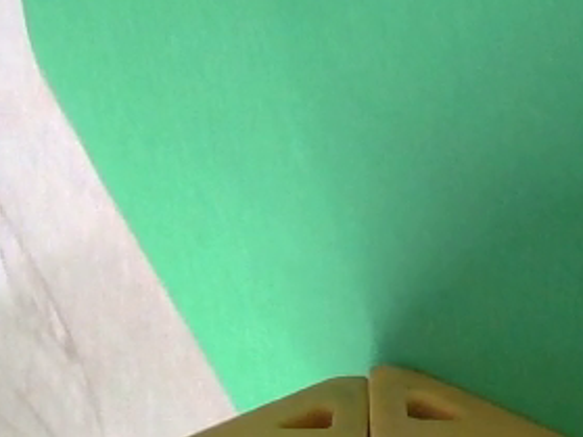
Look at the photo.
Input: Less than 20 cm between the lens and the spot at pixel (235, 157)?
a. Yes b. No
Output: a.
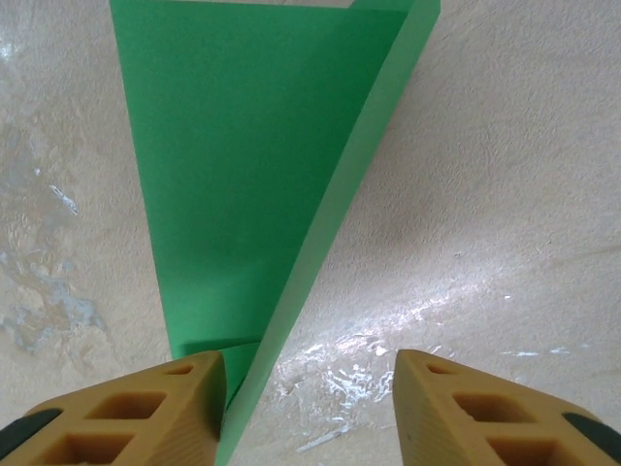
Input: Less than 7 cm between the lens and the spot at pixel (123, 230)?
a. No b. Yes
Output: a.
